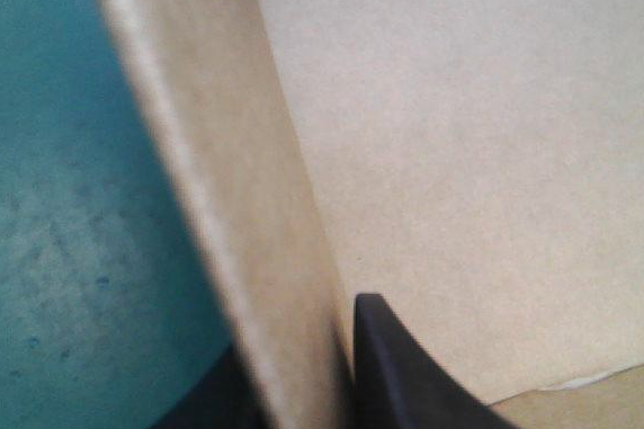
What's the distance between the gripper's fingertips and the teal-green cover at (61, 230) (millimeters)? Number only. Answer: 96
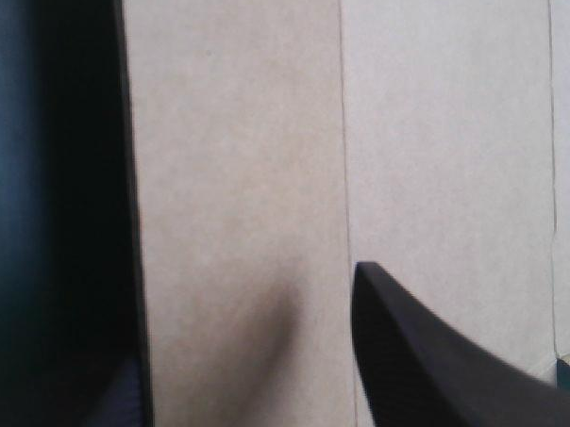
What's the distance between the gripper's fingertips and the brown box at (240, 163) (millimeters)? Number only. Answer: 38
